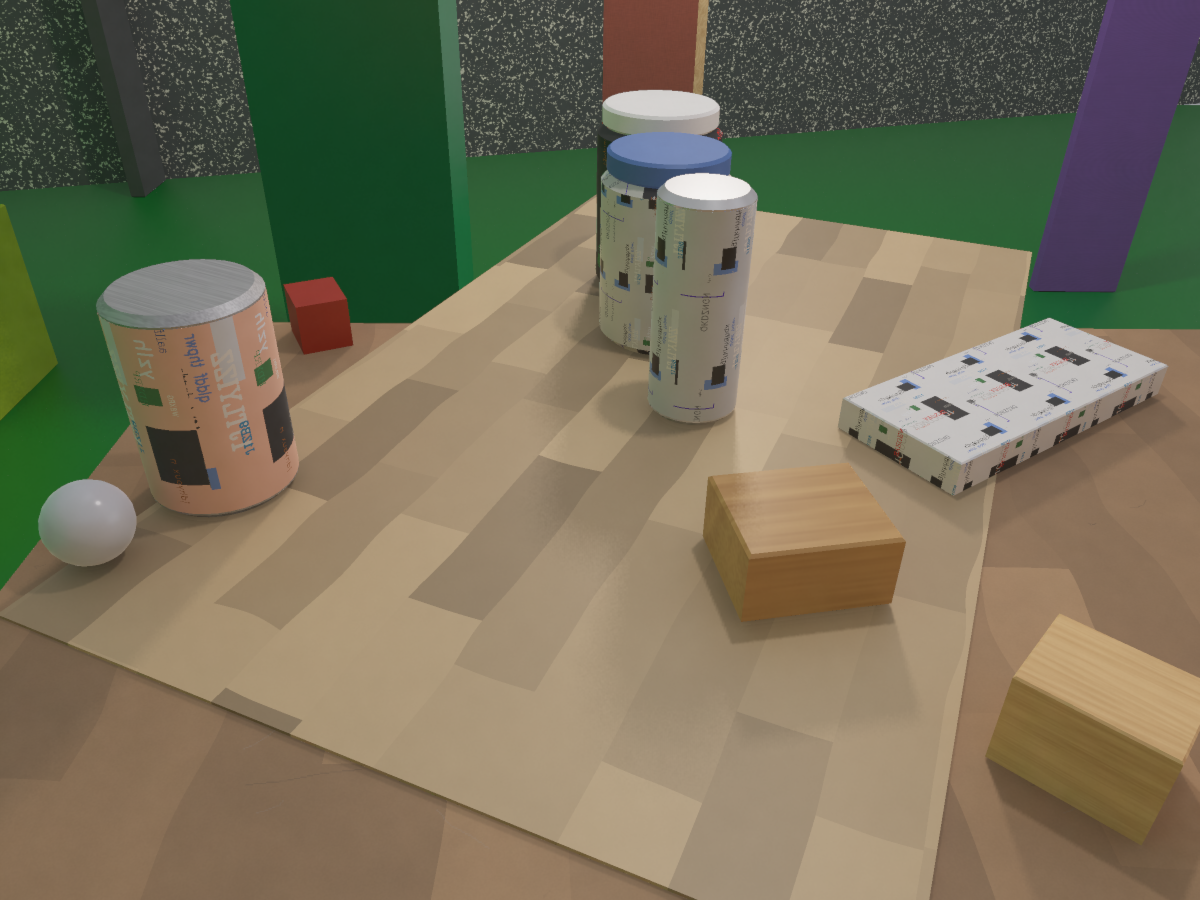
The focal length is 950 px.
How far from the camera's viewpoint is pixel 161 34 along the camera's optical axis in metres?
3.327

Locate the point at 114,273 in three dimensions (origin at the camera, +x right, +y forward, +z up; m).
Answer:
(-1.437, 2.811, 0.523)

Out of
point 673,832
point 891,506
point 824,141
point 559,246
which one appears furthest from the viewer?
point 824,141

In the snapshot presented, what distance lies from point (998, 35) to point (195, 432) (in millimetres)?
4725

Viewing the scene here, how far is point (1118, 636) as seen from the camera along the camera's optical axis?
414mm

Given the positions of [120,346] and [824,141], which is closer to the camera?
[120,346]

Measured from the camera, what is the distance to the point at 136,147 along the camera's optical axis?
130.80 inches

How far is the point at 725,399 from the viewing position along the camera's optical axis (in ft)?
1.798

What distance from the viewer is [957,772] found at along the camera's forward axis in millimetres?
352

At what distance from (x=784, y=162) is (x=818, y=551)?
3728 mm

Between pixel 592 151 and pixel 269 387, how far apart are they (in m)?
3.709

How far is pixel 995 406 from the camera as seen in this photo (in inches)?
21.09

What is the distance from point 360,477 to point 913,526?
28.7cm

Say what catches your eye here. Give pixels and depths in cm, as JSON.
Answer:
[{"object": "block", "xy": [318, 315], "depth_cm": 61.8}, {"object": "ball", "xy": [87, 522], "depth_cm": 42.0}]

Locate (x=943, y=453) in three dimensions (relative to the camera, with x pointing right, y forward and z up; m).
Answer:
(0.179, 0.495, -0.002)

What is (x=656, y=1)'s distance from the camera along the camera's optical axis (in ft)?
7.296

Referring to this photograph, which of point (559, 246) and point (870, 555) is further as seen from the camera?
point (559, 246)

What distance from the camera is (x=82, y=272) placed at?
2.814m
